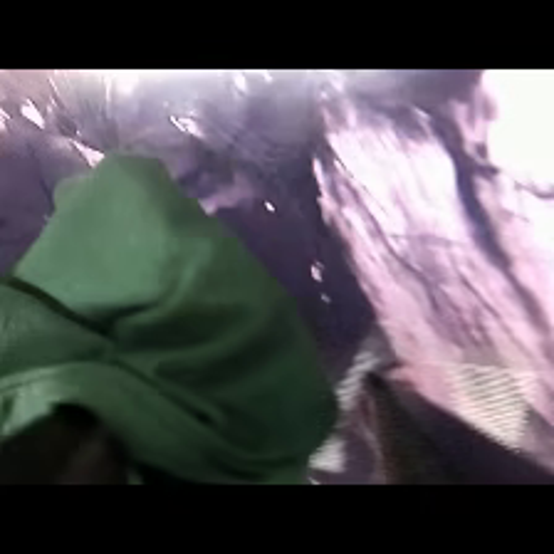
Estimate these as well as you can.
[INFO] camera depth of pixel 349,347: 183 mm
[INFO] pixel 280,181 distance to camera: 160 mm
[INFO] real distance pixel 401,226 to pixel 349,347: 46 mm
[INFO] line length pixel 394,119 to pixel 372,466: 129 mm
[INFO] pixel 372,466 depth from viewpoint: 212 mm
